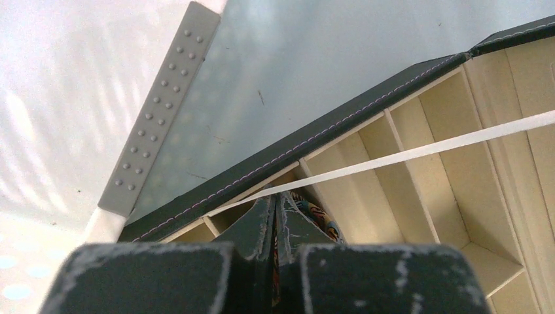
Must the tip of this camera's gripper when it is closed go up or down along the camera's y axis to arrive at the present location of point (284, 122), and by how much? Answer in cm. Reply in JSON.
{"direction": "up", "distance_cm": 4.2}

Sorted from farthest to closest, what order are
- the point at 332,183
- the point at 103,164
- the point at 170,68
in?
1. the point at 332,183
2. the point at 103,164
3. the point at 170,68

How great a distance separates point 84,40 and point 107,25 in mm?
16

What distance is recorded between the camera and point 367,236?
228mm

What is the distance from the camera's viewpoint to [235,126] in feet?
0.626

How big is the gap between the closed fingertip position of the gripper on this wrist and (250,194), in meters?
0.013

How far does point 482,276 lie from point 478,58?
166 millimetres

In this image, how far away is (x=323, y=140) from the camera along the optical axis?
6.16 inches

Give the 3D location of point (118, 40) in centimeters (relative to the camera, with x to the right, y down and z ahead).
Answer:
(-9.5, -6.9, 16.5)

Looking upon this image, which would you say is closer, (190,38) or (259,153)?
(190,38)

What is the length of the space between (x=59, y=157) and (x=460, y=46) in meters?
0.300

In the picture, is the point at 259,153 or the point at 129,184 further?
the point at 259,153

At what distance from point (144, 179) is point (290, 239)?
0.193ft

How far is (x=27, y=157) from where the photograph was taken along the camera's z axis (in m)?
0.163

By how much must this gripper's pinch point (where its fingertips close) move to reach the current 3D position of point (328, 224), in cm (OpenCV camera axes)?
(3.3, 2.4, 2.5)

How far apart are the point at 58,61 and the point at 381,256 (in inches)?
7.83

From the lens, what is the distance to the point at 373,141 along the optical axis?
19.7 centimetres

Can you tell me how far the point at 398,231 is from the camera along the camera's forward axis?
0.234 meters

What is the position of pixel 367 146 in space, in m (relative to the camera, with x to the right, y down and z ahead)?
(0.066, -0.009, 0.209)

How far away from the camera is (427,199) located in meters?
0.237

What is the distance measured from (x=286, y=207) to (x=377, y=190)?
0.453 feet

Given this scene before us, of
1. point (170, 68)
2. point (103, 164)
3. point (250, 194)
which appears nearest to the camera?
point (170, 68)

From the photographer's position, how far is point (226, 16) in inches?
7.07

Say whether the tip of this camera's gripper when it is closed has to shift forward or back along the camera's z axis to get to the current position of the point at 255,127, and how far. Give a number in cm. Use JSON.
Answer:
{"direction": "forward", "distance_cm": 4.5}

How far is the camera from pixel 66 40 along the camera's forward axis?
0.159m

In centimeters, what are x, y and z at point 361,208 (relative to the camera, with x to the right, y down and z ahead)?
(6.5, 4.0, 22.3)

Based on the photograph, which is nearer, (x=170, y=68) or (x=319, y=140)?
(x=170, y=68)
